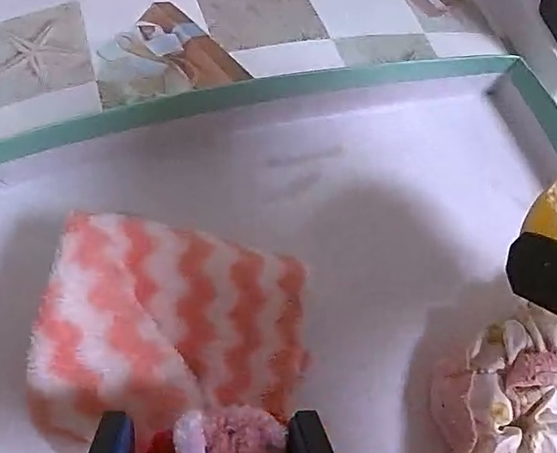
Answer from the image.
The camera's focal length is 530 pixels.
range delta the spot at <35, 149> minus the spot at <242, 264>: 2.8 cm
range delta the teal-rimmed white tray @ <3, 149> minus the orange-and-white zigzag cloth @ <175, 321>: 3.9 cm
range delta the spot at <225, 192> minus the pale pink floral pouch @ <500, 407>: 4.9 cm
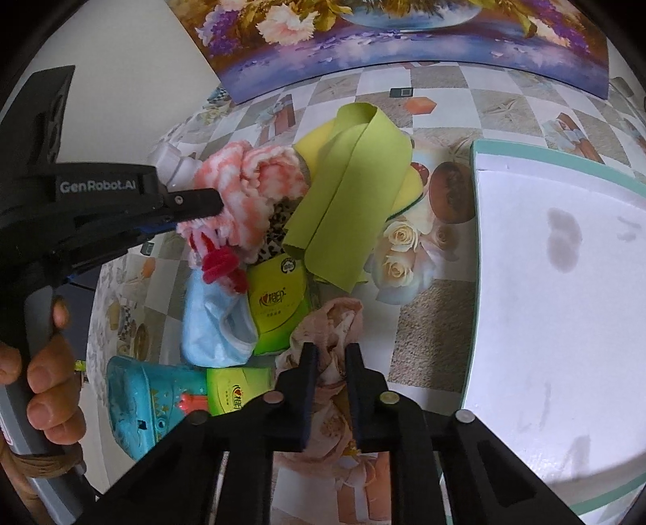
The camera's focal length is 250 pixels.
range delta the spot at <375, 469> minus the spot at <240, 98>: -18.7 cm
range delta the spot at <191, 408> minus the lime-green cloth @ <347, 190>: 2.8 cm
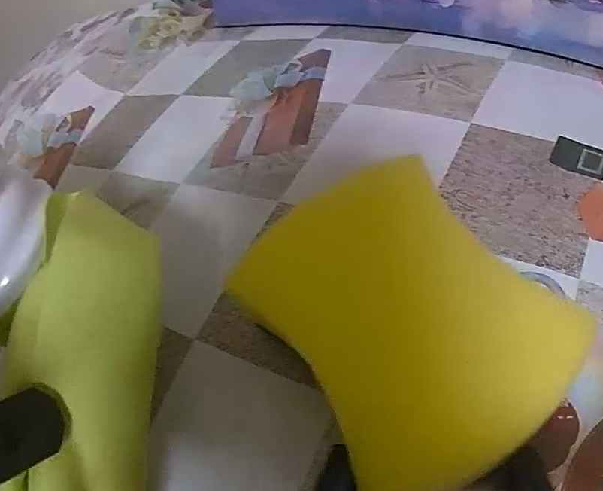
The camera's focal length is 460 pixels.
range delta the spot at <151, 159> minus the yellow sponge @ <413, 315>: 14.7 cm
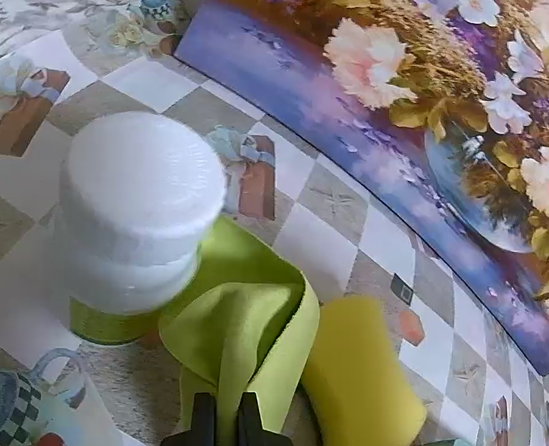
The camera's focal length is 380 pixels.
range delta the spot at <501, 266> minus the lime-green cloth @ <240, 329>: 23.6 cm
